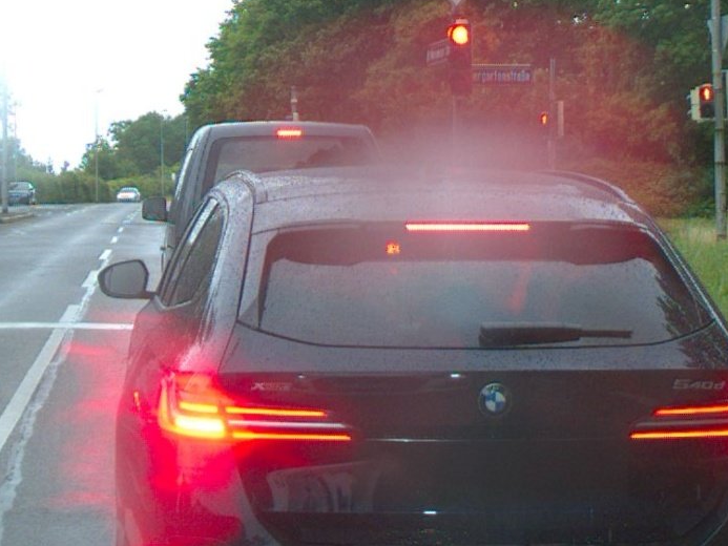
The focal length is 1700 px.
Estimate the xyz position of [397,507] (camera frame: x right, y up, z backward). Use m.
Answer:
(0.08, -0.55, -4.21)

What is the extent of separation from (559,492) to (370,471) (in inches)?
18.5

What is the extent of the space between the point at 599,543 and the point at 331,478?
66cm

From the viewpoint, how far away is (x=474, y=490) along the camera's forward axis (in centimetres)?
422

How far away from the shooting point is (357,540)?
4.19 meters

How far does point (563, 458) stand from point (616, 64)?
169ft

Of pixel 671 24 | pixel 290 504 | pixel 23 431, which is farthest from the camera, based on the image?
pixel 671 24

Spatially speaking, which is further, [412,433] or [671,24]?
[671,24]

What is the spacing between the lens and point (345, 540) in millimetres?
4203

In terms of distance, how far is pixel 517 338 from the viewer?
4.23m

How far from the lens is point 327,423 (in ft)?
13.8

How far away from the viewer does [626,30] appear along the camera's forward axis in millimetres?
49837

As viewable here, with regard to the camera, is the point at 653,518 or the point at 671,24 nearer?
the point at 653,518

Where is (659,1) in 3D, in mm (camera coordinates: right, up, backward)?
(8466, 7450, -49117)

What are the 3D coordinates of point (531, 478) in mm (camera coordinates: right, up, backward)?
(406, -477, -4249)

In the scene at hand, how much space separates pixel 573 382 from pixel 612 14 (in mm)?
47237

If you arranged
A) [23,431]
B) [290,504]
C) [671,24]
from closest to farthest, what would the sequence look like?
[290,504] → [23,431] → [671,24]

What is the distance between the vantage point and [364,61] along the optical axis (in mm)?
68795

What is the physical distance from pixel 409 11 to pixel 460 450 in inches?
2319

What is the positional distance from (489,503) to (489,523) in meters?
0.04

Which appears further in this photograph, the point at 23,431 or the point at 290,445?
the point at 23,431

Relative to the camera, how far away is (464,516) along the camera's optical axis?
166 inches

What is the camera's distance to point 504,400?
422 cm
